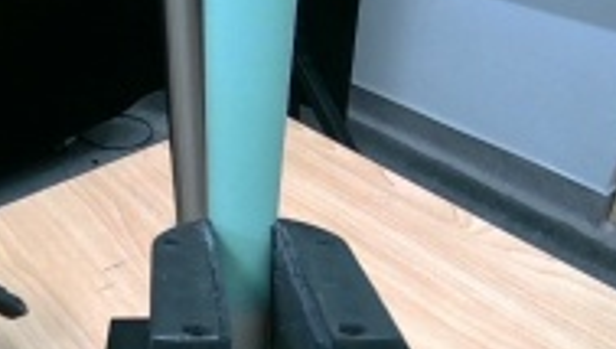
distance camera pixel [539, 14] It's about 1.58 metres away.
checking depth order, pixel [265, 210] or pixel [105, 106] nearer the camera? I'd say pixel [265, 210].
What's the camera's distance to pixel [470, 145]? Roughly 1.81 metres.
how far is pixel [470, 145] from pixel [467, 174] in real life Estimated: 0.07 metres.
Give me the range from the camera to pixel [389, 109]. 1.96 metres, roughly.
